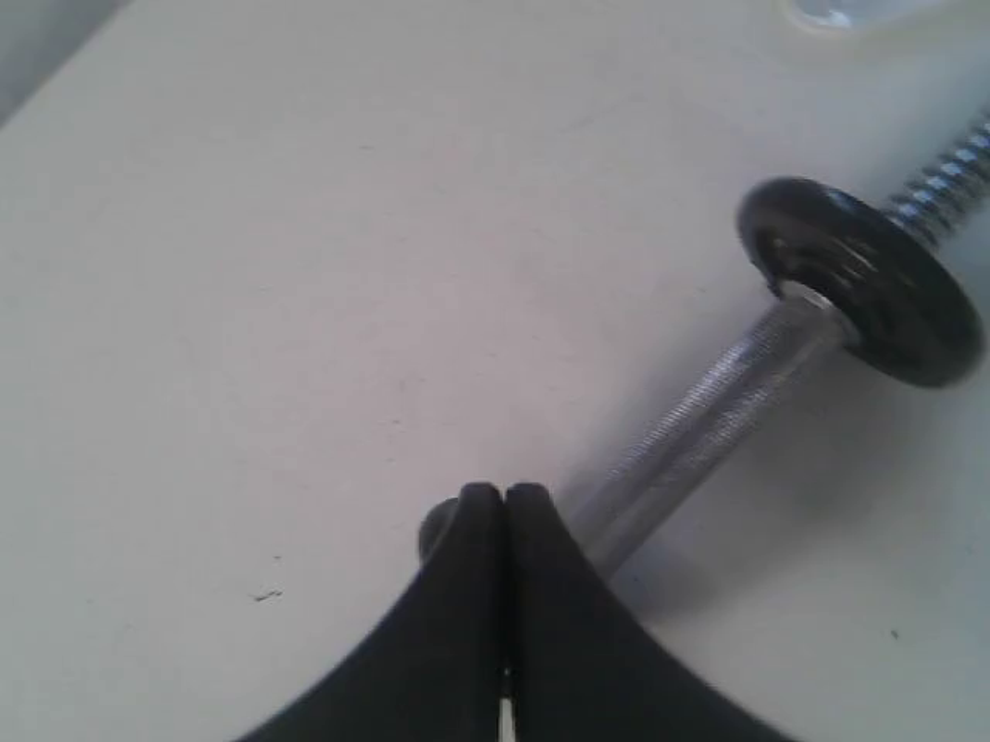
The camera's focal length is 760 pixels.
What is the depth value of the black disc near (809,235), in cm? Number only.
22.9
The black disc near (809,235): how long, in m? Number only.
0.083
